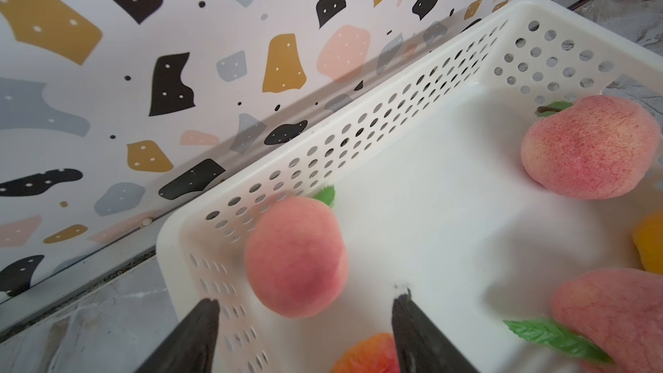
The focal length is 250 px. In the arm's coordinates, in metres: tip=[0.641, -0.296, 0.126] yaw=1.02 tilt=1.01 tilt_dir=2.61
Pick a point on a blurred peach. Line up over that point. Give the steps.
Blurred peach: pixel (297, 256)
Going straight down, the gripper lands at: (308, 315)
Offset right in the picture ≈ -0.006 m
Offset up in the picture ≈ 0.027 m
Picture right, in the arm's axes = (cos(yaw), sin(yaw)) = (cos(1.02), sin(1.02)) = (0.523, 0.852)
Picture up, in the arm's axes = (-sin(yaw), cos(yaw)) = (-0.852, 0.523)
Move = offset right × picture right + offset up × picture up = -0.006 × (0.523, 0.852) + 0.027 × (-0.852, 0.523) = (-0.026, 0.009) m
Goal = tip + move = (0.641, -0.296) + (-0.026, 0.009) = (0.615, -0.287) m
Length of the move = √((-0.026)² + 0.009²) = 0.028 m
Already lined up (within 0.02 m)? 0.028 ≥ 0.02, so no
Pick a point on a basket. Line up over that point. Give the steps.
Basket: pixel (379, 114)
Going straight down, the gripper lands at: (308, 315)
Offset right in the picture ≈ 0.055 m
Offset up in the picture ≈ 0.126 m
Picture right, in the arm's axes = (cos(yaw), sin(yaw)) = (cos(1.02), sin(1.02)) = (0.523, 0.852)
Picture up, in the arm's axes = (-sin(yaw), cos(yaw)) = (-0.852, 0.523)
Move = offset right × picture right + offset up × picture up = 0.055 × (0.523, 0.852) + 0.126 × (-0.852, 0.523) = (-0.079, 0.113) m
Goal = tip + move = (0.641, -0.296) + (-0.079, 0.113) = (0.562, -0.183) m
Length of the move = √((-0.079)² + 0.113²) = 0.138 m
Already lined up (within 0.02 m)? 0.138 ≥ 0.02, so no
